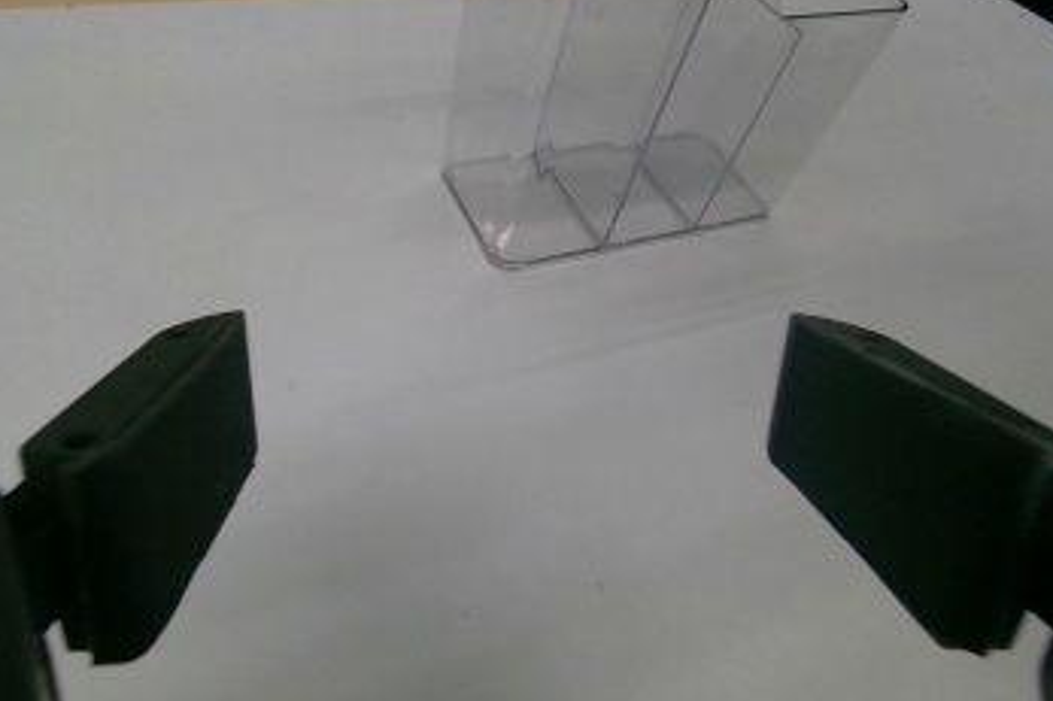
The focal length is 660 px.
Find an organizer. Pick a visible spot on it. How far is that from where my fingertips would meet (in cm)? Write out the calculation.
Where the fingertips would meet: pixel (529, 355), depth ~ 11.2 cm
Organizer: pixel (650, 92), depth ~ 18.7 cm
Forward = object depth - fingertip depth = 18.7 - 11.2 = 7.5 cm
Right of the fingertips ~ 4.2 cm
Down from the fingertips ~ -7.4 cm
Total distance = sqrt(forward**2 + right**2 + down**2) = sqrt(7.5**2 + 4.2**2 + (-7.4)**2) = 11.3 cm
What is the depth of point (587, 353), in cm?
21.2
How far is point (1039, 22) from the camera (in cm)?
45.0
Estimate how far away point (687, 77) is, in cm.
18.9
